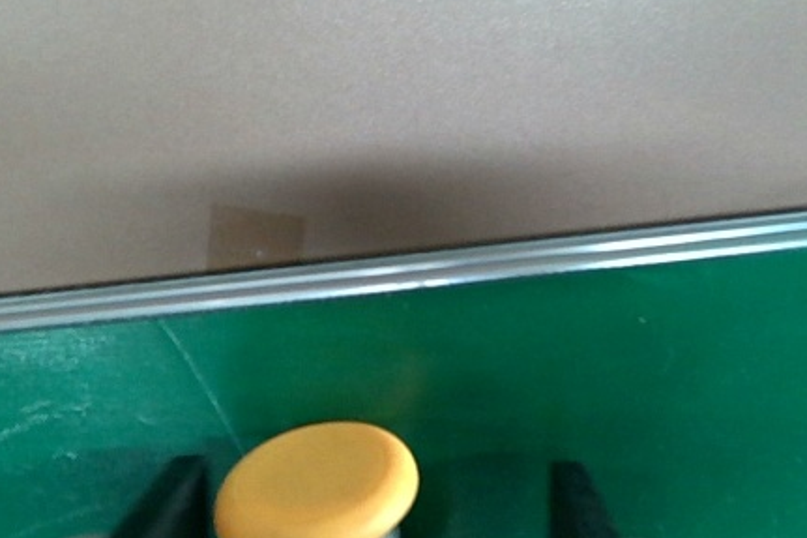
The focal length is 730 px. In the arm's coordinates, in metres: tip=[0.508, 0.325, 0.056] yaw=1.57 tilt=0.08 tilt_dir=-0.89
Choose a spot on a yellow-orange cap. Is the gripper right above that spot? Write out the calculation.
Yellow-orange cap: pixel (321, 493)
Spot straight below the gripper: (383, 490)
Error right in the image ≈ -0.006 m
Error up in the image ≈ 0.018 m
Image right, in the arm's axes = (cos(yaw), sin(yaw)) = (cos(1.57), sin(1.57)) = (0.001, 1.000)
Image up, in the arm's axes = (-sin(yaw), cos(yaw)) = (-1.000, 0.001)
Move = error right * image right + error up * image up = -0.006 * (0.001, 1.000) + 0.018 * (-1.000, 0.001) = (-0.018, -0.006) m
Goal = tip + move = (0.508, 0.325) + (-0.018, -0.006) = (0.490, 0.319) m
Length of the move = sqrt((-0.018)^2 + (-0.006)^2) = 0.019 m
Lined up (within 0.02 m)? 0.019 < 0.02, so yes
